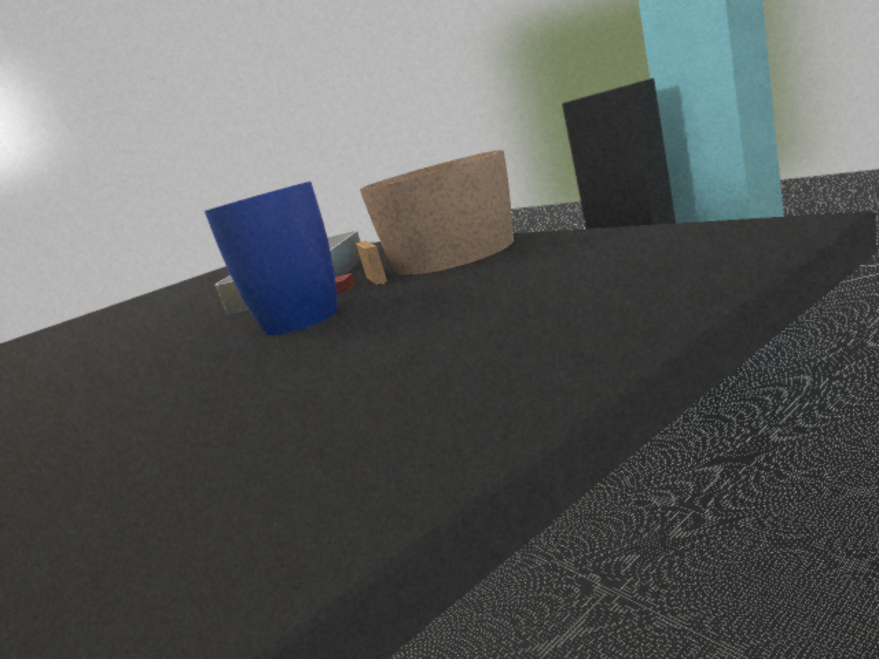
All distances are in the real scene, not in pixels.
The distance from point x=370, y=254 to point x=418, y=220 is 5.8 cm.
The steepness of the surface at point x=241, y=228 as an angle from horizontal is 89°.
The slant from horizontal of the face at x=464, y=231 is 82°.
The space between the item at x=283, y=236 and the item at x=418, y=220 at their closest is 6.6 cm.
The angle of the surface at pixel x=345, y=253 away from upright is 0°.
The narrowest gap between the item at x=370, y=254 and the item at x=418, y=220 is 1.0 cm.
